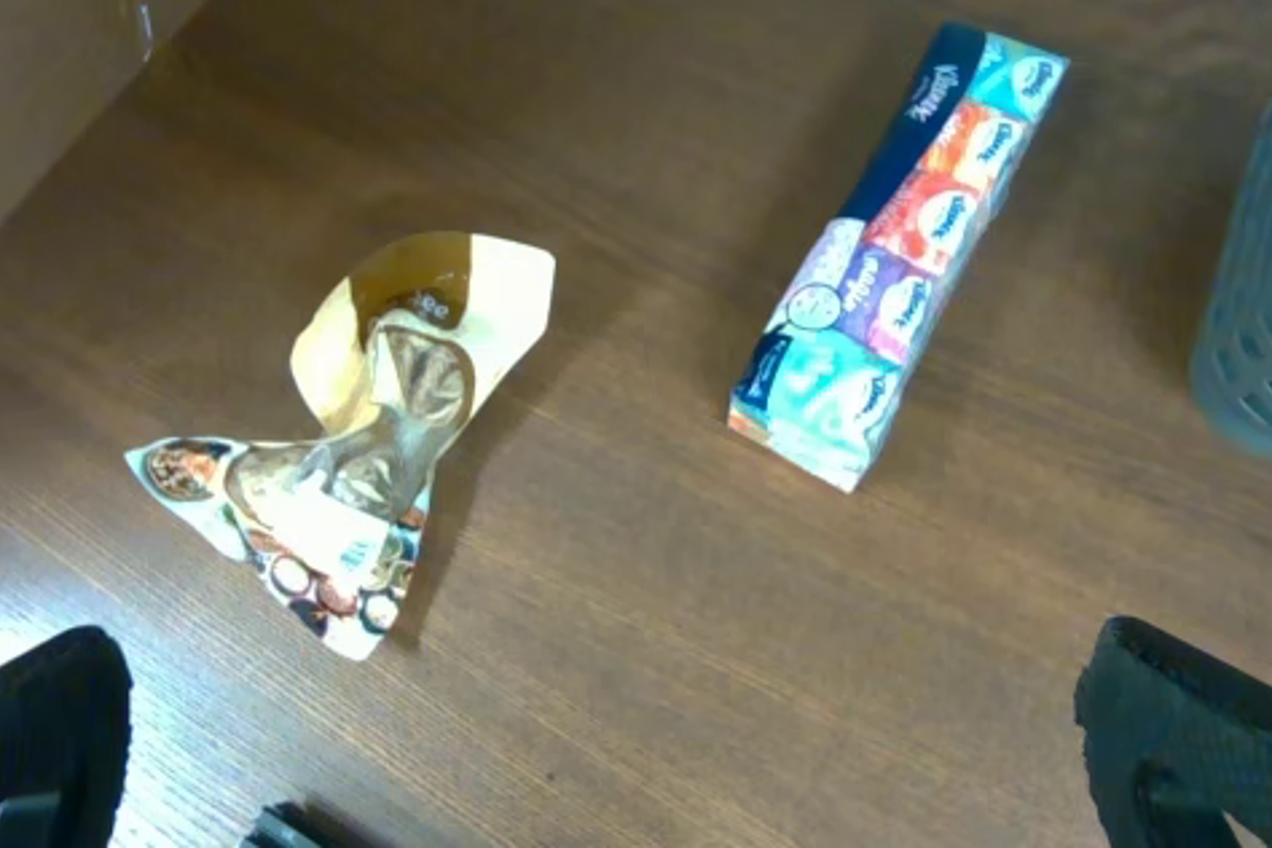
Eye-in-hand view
- Considering the gripper fingers open to 1.1 inches, is the colourful tissue pack too wide to fit between them? Answer yes or no.
- Yes
- Which way along the image's horizontal axis does the wrapper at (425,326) need to go to meet the colourful tissue pack? Reply with left or right.
- Right
